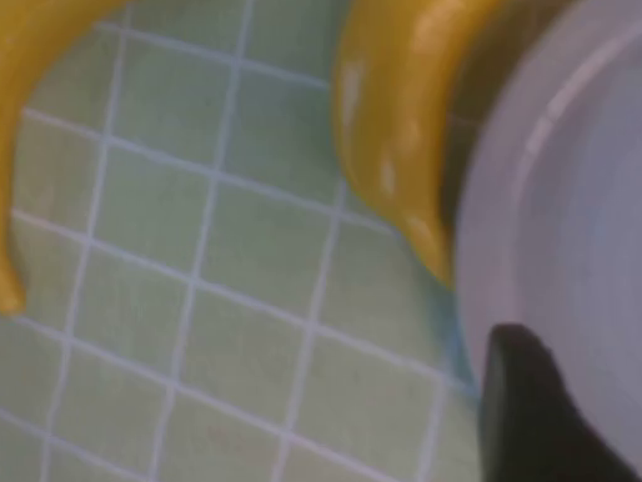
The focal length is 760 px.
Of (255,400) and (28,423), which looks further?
(28,423)

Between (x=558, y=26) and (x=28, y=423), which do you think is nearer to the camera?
(x=558, y=26)

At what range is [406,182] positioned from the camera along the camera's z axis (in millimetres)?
224

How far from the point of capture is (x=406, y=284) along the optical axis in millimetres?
254

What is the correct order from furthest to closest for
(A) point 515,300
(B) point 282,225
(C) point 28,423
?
(C) point 28,423 → (B) point 282,225 → (A) point 515,300

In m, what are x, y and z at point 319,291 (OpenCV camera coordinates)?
(-0.001, 0.018, 0.265)

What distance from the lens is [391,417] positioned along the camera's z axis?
25.7cm

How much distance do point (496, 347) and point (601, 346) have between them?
0.137 metres

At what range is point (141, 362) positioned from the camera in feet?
0.963

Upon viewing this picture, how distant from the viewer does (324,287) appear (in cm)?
26.4

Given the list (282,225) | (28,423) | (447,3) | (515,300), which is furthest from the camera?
(28,423)

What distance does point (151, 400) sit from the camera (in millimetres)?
292

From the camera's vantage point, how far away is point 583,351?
233mm

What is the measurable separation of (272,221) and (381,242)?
0.041 meters

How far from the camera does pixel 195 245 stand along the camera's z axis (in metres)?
0.283

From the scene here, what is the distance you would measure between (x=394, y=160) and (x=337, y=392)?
3.48 inches

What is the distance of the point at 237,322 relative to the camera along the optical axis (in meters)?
0.277

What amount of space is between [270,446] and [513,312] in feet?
0.331

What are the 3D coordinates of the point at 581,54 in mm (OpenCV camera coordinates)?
(79, -56, 230)

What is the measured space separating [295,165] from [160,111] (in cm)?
5.9

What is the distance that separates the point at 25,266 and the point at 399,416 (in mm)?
165

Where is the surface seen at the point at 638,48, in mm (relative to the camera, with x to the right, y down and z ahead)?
(93, -56, 222)
